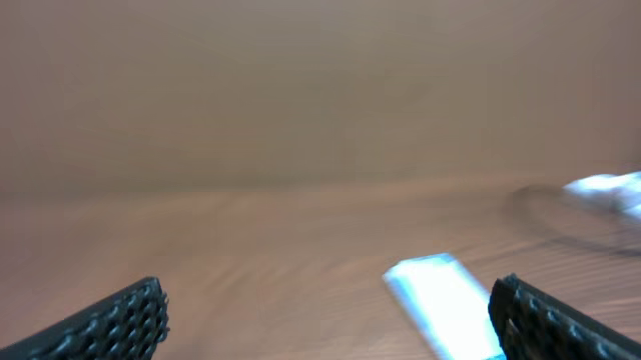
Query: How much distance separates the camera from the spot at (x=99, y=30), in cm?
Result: Approximately 50.5 centimetres.
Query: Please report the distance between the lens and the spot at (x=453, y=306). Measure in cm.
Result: Approximately 33.8 centimetres.
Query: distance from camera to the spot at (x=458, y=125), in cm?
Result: Approximately 66.0 centimetres.
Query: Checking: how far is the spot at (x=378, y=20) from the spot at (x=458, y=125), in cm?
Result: Approximately 26.4 centimetres.
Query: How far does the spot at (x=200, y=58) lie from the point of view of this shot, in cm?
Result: Approximately 54.0 centimetres.
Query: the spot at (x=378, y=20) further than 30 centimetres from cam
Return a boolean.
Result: True
